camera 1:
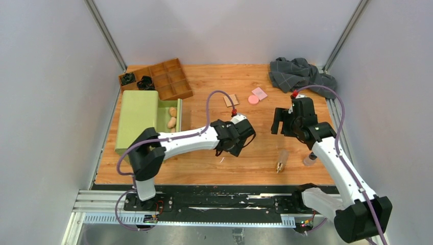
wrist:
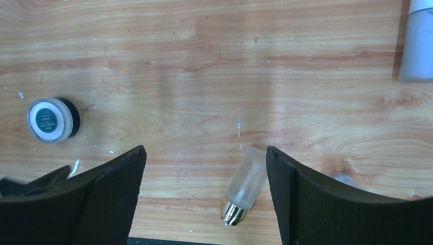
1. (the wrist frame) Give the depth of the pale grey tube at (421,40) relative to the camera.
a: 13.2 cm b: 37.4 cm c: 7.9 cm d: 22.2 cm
d
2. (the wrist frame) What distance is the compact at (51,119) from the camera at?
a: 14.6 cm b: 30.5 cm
b
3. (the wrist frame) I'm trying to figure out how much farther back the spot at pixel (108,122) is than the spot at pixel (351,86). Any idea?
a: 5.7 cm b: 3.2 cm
a
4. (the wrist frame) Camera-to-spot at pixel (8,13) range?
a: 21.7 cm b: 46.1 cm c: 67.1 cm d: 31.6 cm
d
